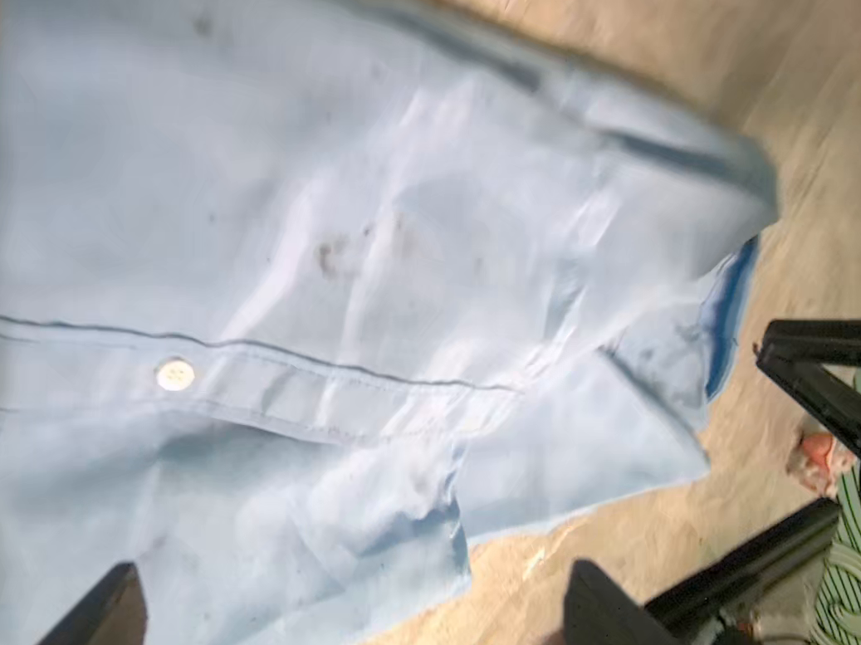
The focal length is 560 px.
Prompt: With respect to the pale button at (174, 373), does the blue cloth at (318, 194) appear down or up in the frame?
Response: Up

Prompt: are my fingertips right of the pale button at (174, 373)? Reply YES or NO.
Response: YES

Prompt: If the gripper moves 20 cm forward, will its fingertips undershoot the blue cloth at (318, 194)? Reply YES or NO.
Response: NO

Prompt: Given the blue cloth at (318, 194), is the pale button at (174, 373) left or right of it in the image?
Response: Left

